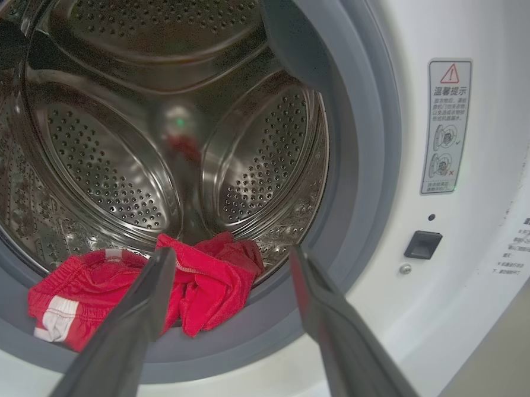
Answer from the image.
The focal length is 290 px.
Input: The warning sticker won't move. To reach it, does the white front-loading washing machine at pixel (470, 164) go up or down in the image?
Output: up
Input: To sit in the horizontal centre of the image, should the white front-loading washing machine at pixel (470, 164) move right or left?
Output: left
